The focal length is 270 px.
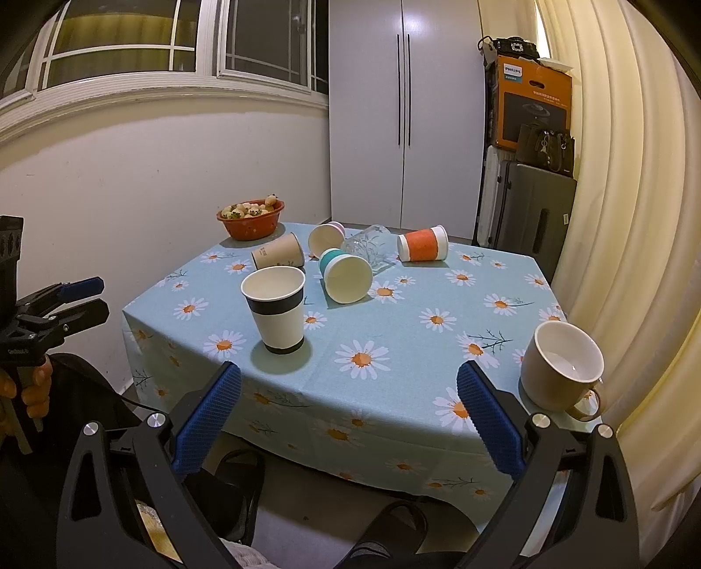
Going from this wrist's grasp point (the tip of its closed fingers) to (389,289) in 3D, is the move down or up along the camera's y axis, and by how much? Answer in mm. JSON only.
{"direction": "up", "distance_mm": 40}

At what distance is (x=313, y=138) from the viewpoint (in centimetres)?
148.3

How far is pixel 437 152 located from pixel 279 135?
0.943 m

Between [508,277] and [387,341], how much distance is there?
323 millimetres

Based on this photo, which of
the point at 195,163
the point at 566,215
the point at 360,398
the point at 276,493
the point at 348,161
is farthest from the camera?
the point at 348,161

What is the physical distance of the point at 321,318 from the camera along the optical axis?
0.386m

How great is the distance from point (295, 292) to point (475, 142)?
1.611 meters

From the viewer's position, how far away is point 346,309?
1.333 ft

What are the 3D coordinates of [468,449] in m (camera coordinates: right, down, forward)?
(0.127, 0.167, 0.226)

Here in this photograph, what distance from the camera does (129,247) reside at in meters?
0.601

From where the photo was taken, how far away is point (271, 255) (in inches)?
18.50

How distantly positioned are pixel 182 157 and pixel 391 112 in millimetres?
1269

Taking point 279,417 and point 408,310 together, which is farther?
point 408,310

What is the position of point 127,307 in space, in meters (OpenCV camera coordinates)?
(-0.436, 0.033, 0.403)

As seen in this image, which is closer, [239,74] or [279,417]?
[279,417]

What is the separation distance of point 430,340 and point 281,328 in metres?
0.191

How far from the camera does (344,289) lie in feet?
1.329

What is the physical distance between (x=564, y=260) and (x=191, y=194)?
160.6cm

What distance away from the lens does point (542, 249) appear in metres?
1.033

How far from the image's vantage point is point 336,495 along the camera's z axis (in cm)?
49.0

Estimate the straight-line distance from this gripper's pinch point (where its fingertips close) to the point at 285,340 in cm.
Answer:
19.9

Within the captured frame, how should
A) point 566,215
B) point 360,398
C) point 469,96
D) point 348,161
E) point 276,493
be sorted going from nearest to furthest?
point 360,398, point 276,493, point 566,215, point 469,96, point 348,161

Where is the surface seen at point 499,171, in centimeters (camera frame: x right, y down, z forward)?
(80.8, -63.4, 115.7)

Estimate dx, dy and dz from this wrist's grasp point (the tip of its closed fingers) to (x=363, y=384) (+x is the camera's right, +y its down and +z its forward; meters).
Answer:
(0.017, 0.066, 0.155)

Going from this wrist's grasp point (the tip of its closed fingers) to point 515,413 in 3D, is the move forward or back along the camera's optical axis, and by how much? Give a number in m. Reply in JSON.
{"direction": "back", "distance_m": 0.061}

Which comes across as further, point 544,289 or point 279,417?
point 544,289

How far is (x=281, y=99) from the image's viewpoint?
1078 mm
